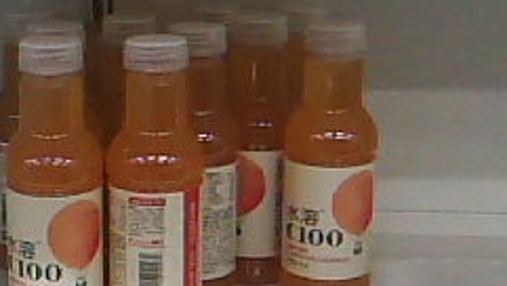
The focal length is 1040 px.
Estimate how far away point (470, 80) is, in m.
0.84
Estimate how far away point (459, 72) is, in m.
0.84
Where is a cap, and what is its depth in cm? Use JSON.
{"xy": [152, 53], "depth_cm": 63.2}
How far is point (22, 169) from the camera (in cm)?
64.7
